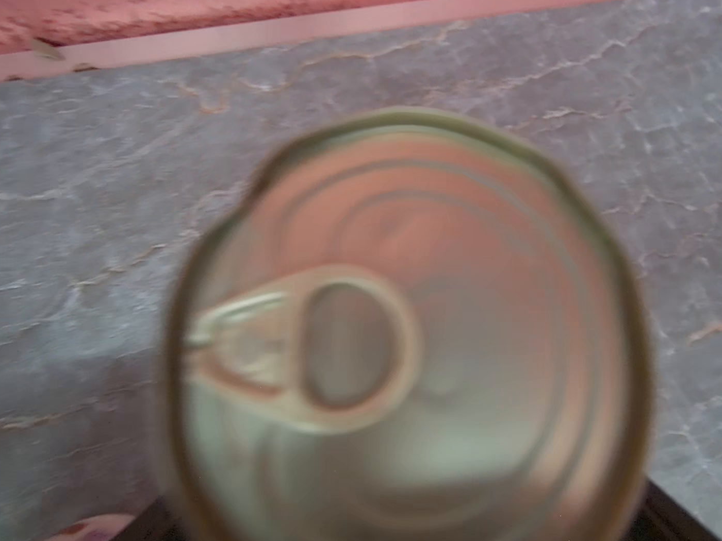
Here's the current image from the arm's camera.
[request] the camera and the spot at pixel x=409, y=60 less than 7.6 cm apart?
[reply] no
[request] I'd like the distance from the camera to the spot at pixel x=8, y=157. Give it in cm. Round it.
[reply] approx. 19 cm
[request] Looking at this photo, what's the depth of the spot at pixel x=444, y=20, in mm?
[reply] approx. 194 mm
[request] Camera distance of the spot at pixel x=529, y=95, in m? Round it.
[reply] approx. 0.18 m
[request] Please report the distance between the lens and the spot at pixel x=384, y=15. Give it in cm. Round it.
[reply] approx. 20 cm
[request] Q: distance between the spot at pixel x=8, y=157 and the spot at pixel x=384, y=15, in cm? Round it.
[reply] approx. 20 cm
